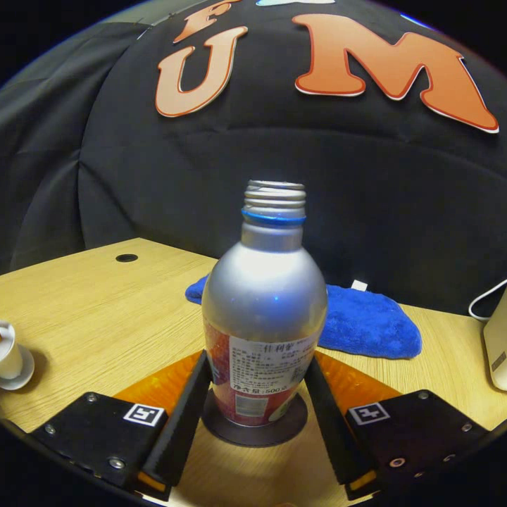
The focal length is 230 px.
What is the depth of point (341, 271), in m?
0.386
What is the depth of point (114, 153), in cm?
49.7
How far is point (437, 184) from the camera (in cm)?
23.5
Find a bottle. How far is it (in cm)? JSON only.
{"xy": [263, 291], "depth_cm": 8.7}
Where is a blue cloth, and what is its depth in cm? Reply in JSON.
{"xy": [370, 329], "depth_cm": 26.8}
